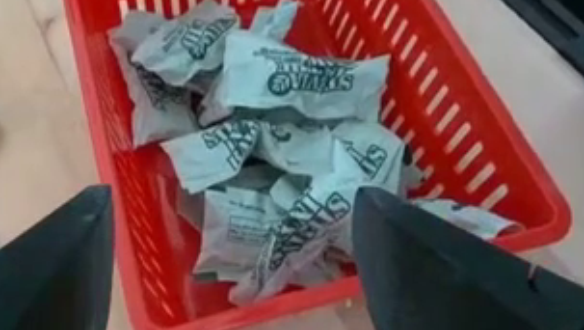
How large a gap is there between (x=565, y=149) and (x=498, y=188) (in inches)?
3.04

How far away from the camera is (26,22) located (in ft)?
0.822

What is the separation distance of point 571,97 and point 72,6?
19.3 centimetres

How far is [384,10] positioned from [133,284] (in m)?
0.130

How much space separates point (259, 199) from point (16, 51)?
129 millimetres

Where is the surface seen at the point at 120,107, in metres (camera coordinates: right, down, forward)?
(-0.064, -0.021, 0.225)

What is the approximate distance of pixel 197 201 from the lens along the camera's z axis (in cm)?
20.2

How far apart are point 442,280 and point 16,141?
18.8cm

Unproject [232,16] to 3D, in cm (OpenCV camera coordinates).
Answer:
(-2.3, -5.7, 23.4)

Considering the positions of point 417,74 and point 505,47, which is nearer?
point 417,74

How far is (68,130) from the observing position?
9.00 inches

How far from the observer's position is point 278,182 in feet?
0.629

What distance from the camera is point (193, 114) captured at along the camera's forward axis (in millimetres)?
229

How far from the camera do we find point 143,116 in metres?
0.224

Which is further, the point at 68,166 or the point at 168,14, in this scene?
the point at 168,14

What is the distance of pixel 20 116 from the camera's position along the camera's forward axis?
9.00 inches

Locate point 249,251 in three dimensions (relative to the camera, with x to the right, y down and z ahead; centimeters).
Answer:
(-1.3, 2.5, 18.6)

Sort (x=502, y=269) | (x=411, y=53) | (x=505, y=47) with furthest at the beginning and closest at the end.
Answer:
(x=505, y=47), (x=411, y=53), (x=502, y=269)

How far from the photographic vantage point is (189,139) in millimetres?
195

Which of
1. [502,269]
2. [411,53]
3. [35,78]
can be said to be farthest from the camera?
[35,78]

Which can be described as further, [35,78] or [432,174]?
[35,78]

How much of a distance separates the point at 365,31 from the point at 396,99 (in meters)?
0.029

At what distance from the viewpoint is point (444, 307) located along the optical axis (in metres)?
0.082
